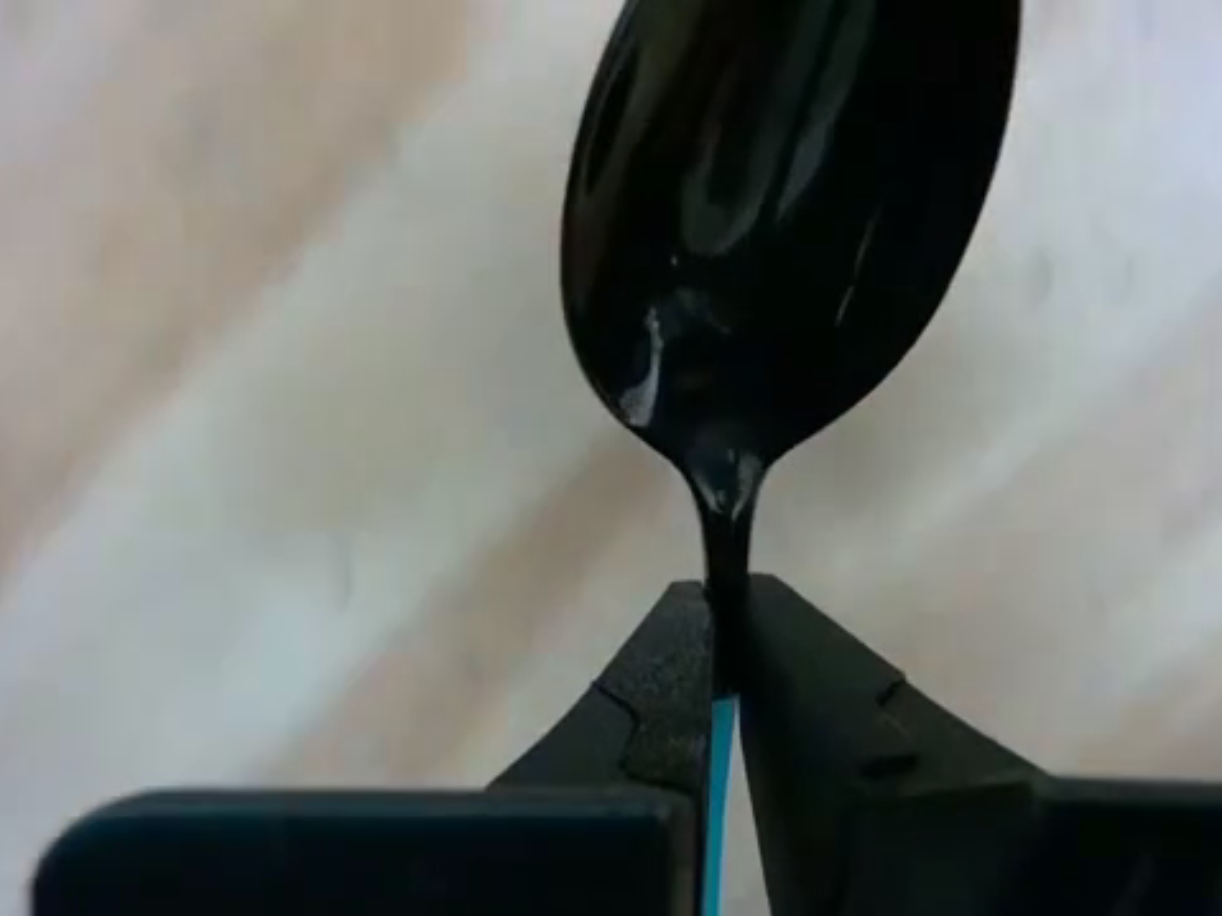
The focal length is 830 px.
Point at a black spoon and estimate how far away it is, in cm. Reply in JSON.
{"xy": [792, 131], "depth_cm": 8.0}
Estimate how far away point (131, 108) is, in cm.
10.1
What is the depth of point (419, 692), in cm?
12.7
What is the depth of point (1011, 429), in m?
0.12
